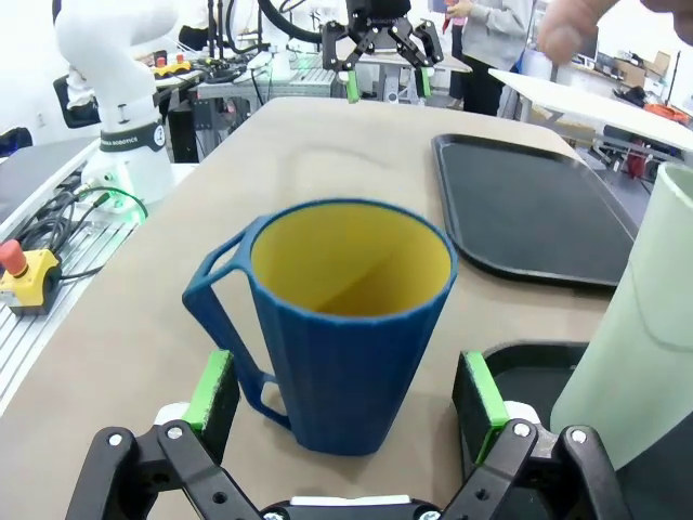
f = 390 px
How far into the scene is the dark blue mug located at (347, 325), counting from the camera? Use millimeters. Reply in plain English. From the lens, the dark blue mug located at (347, 325) is about 116 mm away.
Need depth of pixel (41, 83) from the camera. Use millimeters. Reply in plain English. As far as I can tell, pixel (41, 83) is 2177 mm from the camera.
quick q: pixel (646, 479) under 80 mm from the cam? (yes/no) No.
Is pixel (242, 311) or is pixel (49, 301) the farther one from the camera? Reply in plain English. Given pixel (242, 311) and pixel (49, 301), the farther one from the lens is pixel (49, 301).
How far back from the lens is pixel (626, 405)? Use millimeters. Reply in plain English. From the viewpoint of this photo, pixel (626, 405) is 139 mm away.
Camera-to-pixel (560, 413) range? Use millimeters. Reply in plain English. The range from the camera to pixel (560, 413) is 195 mm.
